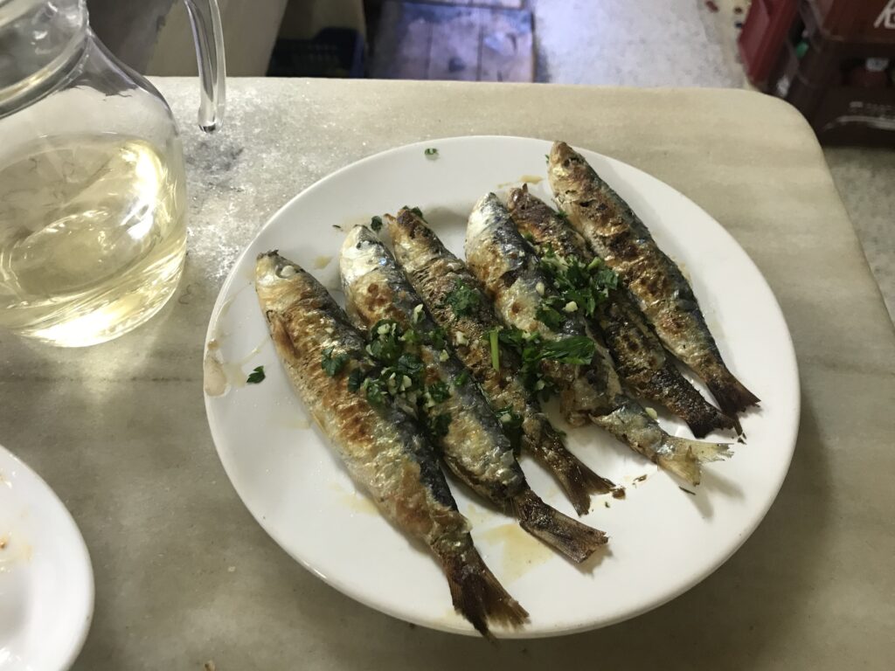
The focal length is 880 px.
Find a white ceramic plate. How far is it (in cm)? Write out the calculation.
Location: (523, 566)
Edge pixels: (215, 351), (787, 459)
Span in the image = sqrt((787 - 215)^2 + (459 - 351)^2) = 582 px
Actual span ≈ 23.8 cm
Depth = focal length * actual span / span in the image = 880 * 23.8 / 582 = 36.0 cm
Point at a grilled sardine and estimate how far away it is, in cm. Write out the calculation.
Location: (376, 437)
Edge pixels: (258, 259), (510, 625)
Span in the image = sqrt((510 - 258)^2 + (625 - 259)^2) = 444 px
Actual span ≈ 18.0 cm
Depth = focal length * actual span / span in the image = 880 * 18.0 / 444 = 35.7 cm
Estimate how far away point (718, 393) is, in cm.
37.9
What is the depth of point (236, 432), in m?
0.359
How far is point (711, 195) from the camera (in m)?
0.493
